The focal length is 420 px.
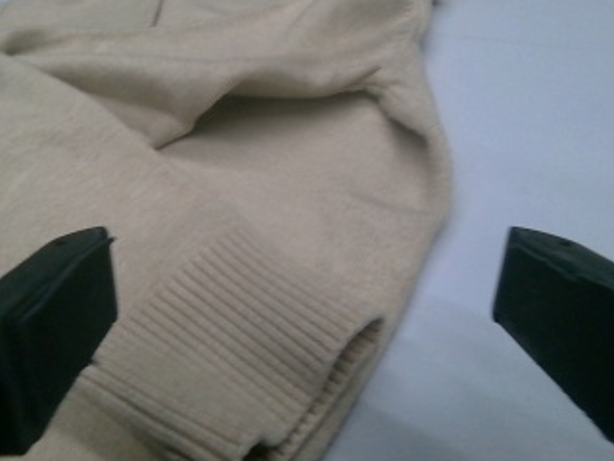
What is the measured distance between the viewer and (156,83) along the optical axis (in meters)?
0.200

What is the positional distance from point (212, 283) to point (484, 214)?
0.116 metres

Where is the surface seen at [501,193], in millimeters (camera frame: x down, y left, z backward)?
(-16, -84, -189)

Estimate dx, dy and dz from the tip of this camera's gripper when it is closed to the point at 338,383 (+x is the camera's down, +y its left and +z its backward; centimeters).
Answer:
(3.8, -1.0, -1.0)

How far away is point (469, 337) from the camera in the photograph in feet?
0.461

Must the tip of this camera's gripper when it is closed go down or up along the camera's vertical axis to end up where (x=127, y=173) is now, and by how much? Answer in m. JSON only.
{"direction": "up", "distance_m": 0.031}

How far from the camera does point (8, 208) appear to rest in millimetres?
161

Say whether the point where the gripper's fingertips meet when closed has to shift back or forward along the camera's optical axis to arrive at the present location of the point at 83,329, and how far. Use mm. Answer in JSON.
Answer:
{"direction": "back", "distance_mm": 39}

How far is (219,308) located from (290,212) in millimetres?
56

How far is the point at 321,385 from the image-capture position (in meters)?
0.122

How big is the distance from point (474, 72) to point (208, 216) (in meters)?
0.199

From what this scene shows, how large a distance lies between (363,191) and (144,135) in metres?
0.115

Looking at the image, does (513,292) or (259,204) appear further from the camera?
(259,204)

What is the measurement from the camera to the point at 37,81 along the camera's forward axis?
0.656 ft

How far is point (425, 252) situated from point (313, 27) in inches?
7.45

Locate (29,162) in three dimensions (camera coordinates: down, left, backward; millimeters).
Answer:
(-30, 123, -174)

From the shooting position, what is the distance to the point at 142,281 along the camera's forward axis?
13.8 centimetres

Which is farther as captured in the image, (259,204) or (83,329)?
(259,204)

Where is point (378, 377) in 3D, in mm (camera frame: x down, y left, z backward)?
(45, -22, -129)

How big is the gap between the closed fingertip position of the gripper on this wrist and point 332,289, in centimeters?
3.5

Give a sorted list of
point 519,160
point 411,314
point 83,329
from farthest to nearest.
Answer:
point 519,160 > point 411,314 > point 83,329

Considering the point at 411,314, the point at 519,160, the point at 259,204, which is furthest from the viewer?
the point at 519,160

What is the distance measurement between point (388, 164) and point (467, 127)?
5.8cm

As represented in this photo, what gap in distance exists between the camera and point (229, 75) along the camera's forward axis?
0.196m

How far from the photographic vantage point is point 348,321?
134mm

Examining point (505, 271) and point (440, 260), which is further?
point (440, 260)

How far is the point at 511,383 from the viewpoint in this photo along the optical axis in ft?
0.424
